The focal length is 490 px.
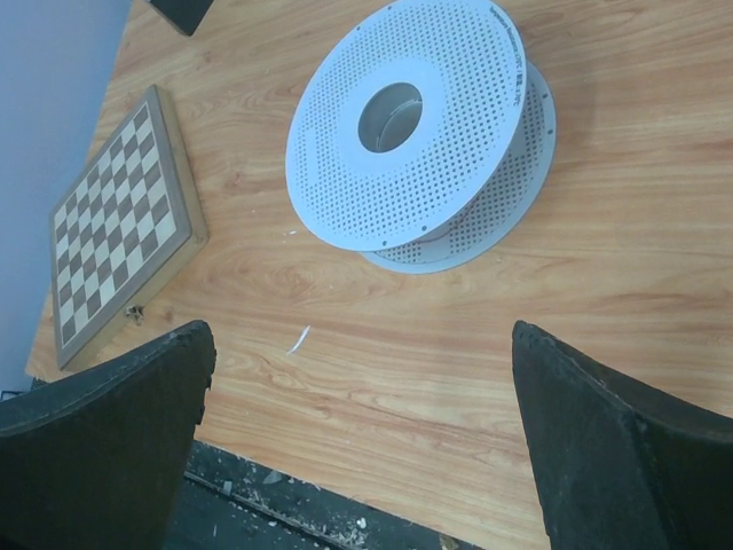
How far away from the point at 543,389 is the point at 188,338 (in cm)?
9.1

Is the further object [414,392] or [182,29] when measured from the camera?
[182,29]

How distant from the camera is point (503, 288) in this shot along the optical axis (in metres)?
0.337

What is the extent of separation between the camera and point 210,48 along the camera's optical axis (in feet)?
2.155

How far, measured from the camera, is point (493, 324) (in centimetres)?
33.5

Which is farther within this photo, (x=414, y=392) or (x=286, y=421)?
(x=286, y=421)

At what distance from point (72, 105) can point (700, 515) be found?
979 mm

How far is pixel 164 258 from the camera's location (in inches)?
21.70

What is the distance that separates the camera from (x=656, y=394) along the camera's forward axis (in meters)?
0.085

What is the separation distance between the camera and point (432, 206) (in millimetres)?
307

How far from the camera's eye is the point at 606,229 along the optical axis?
306mm

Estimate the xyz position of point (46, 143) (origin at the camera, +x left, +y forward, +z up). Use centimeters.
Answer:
(51.5, 79.3, 21.1)

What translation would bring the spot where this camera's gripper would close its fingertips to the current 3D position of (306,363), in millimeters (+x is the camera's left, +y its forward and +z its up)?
(49, 275, -59)

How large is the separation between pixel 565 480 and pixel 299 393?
13.33 inches

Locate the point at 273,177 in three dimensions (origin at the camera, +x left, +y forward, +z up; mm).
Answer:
(97, 512, 102)

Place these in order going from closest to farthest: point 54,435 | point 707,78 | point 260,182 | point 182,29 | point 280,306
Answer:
point 54,435 < point 707,78 < point 280,306 < point 260,182 < point 182,29

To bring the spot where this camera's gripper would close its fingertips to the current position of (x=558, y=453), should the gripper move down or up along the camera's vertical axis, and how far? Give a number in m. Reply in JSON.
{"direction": "down", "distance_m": 0.022}

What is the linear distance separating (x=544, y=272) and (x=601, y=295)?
0.039 m

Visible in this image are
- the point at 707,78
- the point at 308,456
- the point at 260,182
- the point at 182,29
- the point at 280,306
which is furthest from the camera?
the point at 182,29

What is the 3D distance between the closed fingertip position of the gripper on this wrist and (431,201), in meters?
0.176

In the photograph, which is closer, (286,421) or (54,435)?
(54,435)

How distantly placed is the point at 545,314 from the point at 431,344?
8.5 centimetres

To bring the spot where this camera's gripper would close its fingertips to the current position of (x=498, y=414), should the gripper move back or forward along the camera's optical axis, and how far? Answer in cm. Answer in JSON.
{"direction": "forward", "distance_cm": 16.8}

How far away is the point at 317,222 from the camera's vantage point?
1.190ft

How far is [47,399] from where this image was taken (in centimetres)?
8.9

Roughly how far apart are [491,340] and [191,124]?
495mm

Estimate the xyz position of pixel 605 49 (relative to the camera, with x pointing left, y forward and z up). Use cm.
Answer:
(-16.5, 33.3, 15.6)
